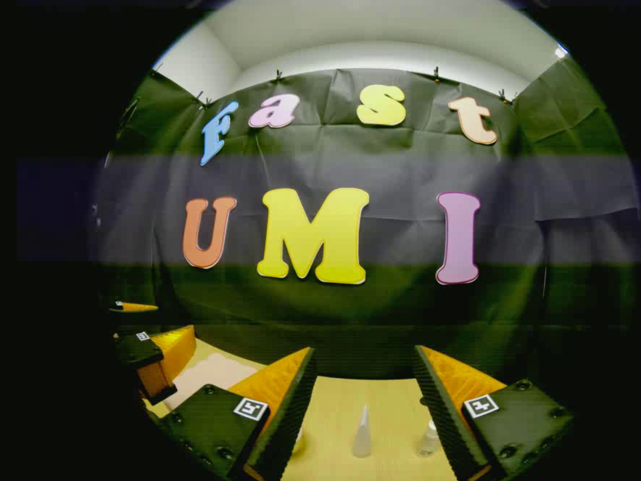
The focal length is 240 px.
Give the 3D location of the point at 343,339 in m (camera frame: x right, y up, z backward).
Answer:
(0.070, -0.383, -0.751)

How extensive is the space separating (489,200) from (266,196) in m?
0.81

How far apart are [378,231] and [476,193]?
399mm

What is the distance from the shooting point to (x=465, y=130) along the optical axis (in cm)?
74.1

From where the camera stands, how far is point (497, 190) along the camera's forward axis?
69.6 cm

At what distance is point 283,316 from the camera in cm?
79.8

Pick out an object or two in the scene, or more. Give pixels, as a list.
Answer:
- slim pointed tube (362,432)
- small clear bottle (430,440)

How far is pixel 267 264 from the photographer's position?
0.82 metres

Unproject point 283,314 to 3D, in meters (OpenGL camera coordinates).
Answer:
(-0.135, -0.288, -0.798)

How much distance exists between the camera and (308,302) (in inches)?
30.79

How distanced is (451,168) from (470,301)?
0.55m

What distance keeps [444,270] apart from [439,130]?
608 millimetres

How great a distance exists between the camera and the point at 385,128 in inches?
31.07

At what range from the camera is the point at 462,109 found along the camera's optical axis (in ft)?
2.45

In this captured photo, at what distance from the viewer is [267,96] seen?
3.023 ft
